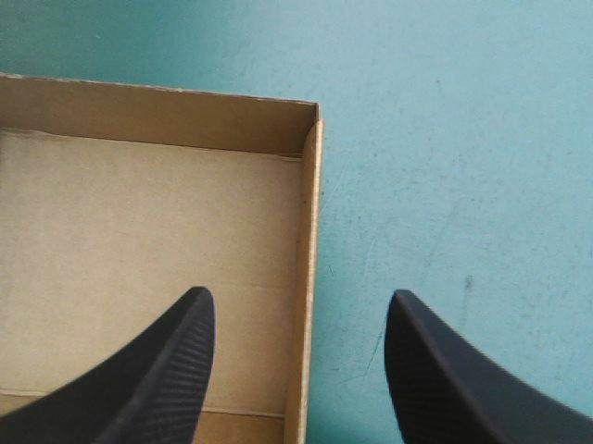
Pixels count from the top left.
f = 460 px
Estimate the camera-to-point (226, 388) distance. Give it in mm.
292 mm

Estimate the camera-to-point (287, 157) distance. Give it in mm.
313 mm

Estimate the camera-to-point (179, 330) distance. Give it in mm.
93 mm

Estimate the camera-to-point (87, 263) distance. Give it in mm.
297 mm

